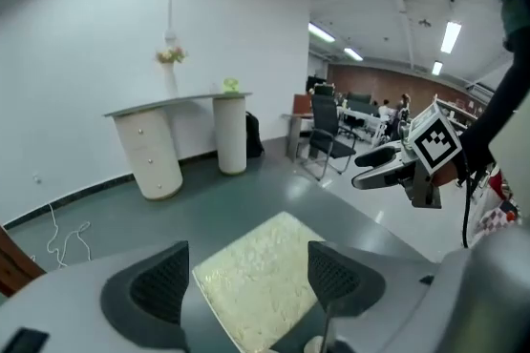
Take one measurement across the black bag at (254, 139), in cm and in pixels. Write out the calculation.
Real span ≈ 48.6 cm
Endpoints: (254, 116), (255, 156)
Apparent span = √((255 − 254)² + (156 − 116)²) = 40 px
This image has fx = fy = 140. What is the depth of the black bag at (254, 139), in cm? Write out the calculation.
Distance from the camera = focal length × real span / apparent span = 140 × 48.6 / 40 = 170.1 cm
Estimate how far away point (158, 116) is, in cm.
86.1
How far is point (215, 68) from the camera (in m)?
1.294
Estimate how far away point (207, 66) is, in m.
1.246
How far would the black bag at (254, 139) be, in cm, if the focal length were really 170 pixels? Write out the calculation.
Distance from the camera = focal length × real span / apparent span = 170 × 48.6 / 40 = 206.6 cm
